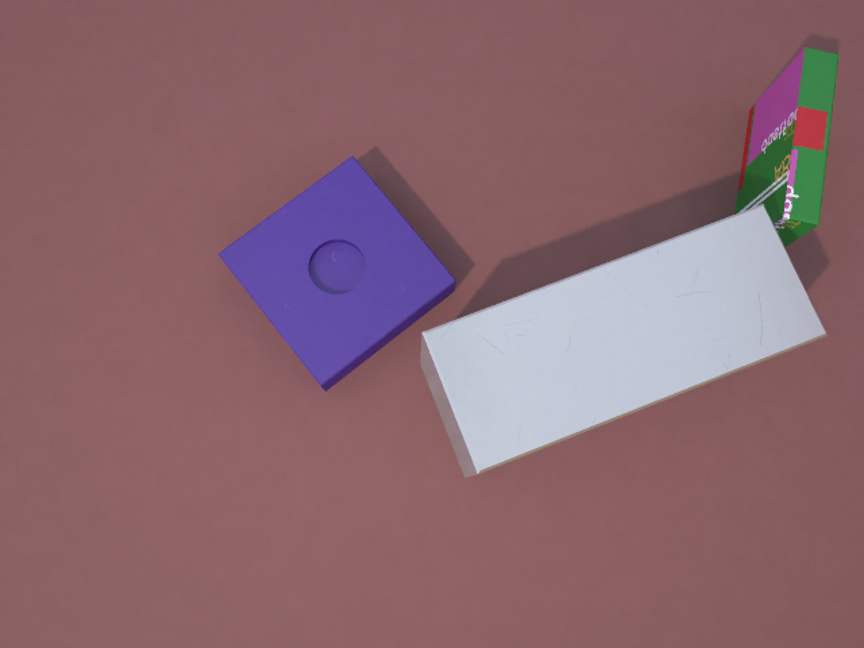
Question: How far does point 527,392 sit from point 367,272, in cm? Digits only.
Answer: 8.1

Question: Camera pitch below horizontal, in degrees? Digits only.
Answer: 78

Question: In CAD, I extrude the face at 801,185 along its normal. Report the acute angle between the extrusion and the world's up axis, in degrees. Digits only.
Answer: 0

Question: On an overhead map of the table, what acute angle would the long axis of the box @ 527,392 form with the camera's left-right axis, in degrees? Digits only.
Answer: 21

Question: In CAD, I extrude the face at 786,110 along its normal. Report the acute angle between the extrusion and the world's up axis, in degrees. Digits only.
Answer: 90

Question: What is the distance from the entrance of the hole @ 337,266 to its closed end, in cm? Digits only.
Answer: 0.4

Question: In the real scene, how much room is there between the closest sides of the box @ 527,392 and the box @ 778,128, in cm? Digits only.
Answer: 1.1

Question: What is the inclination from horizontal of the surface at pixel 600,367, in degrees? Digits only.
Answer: 0

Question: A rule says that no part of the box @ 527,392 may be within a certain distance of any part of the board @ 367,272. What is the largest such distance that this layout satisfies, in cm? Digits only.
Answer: 1.3

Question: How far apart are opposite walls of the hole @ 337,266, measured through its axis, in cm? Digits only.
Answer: 2.0

